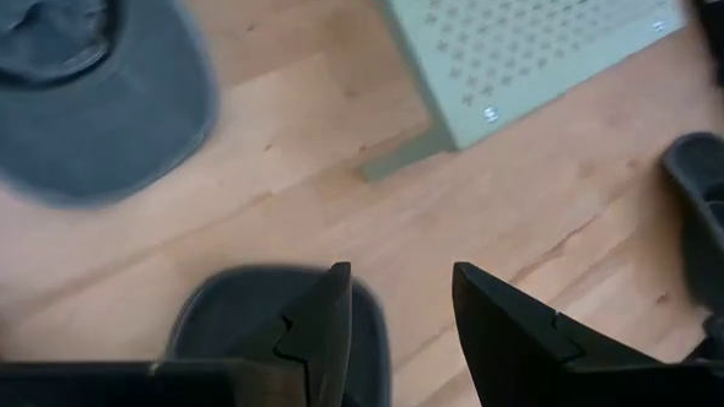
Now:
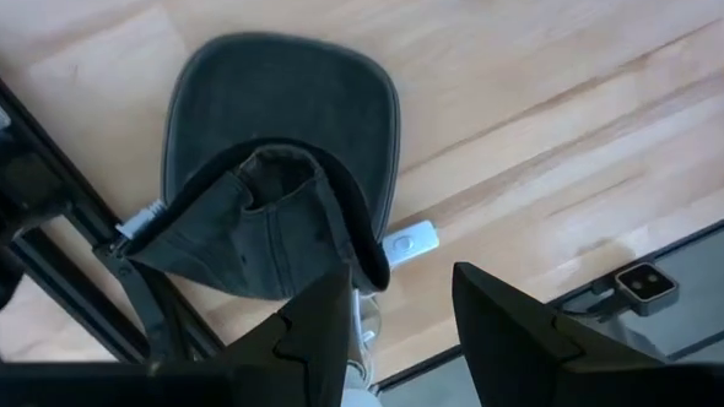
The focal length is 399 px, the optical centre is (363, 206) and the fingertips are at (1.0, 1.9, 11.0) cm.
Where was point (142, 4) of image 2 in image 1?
[148, 252]
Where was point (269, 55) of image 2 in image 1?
[261, 284]
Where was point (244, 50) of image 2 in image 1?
[240, 282]
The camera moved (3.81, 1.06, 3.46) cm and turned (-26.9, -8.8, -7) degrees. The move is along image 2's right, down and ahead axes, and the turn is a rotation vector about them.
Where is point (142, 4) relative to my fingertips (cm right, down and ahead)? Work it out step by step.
Match in image 1: (148, 252)
Lens distortion: small
With the camera's turn undone = (148, 252) rotated by (26.9, 8.8, 7) degrees = (218, 38)
Parallax in x = 218 - 142 = 76 px
Pixels from centre = 218 - 363 = -145 px
Depth = (focal length × move right - pixels from centre × move ahead) / parallax = (399 × 3.81 - (-145) × 3.46) / 76 = (1520.19 - (-501.7)) / 76 = 2021.89 / 76 = 26.6 cm
Right of the camera ≈ -15.0 cm
Down from the camera ≈ -13.7 cm
Offset = (right, down, depth) - fingertips = (-15.0, -13.7, 26.6) - (1.0, 1.9, 11.0) = (-16.0, -15.6, 15.6) cm
Between the fingers? no
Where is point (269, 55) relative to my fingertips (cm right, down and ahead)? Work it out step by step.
Match in image 1: (261, 284)
Lens distortion: small
With the camera's turn undone = (261, 284) rotated by (26.9, 8.8, 7) degrees = (326, 84)
Parallax in x = 326 - 269 = 57 px
Pixels from centre = 326 - 363 = -37 px
Depth = (focal length × move right - pixels from centre × move ahead) / parallax = (399 × 3.81 - (-37) × 3.46) / 57 = (1520.19 - (-128.02)) / 57 = 1648.21 / 57 = 28.9 cm
Right of the camera = (x - centre x) × depth / focal length = (269 - 363) × 28.9 / 399 = -6.8 cm
Down from the camera = (y - centre y) × depth / focal length = (55 - 206) × 28.9 / 399 = -10.9 cm
Offset = (right, down, depth) - fingertips = (-6.8, -10.9, 28.9) - (1.0, 1.9, 11.0) = (-7.8, -12.8, 17.9) cm
Between the fingers? no
